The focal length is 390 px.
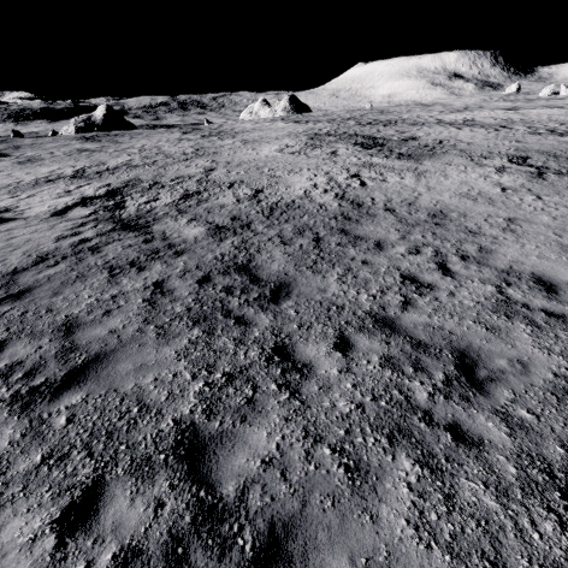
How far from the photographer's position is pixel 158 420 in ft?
16.2

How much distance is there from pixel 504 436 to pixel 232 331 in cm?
434

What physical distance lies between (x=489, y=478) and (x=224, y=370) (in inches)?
142

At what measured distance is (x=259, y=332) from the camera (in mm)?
6906

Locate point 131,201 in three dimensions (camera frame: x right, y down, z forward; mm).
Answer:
(-7183, -3938, 18151)

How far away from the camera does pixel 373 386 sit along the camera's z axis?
544 cm

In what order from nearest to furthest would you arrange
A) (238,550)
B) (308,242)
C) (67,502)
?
(238,550) → (67,502) → (308,242)

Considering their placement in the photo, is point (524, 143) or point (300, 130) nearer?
point (524, 143)

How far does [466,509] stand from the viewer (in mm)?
3732

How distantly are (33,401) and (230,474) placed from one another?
3076 mm

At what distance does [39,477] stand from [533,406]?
590 centimetres

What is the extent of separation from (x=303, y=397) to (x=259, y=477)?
1351 millimetres

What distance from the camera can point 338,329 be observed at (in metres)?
6.98

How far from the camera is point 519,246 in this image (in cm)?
1037

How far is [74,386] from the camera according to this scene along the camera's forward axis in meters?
5.58

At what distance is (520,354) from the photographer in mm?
6126

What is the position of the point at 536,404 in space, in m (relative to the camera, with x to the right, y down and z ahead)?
(3.30, 1.57, 5.06)

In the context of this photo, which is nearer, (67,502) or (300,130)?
(67,502)

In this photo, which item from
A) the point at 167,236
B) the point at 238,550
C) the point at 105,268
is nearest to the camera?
the point at 238,550

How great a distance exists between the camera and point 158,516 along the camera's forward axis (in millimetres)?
3746

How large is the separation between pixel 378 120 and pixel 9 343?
61325mm

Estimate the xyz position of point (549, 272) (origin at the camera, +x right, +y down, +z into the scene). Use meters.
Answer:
(6.17, -0.28, 8.84)

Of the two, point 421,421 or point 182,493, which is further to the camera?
point 421,421
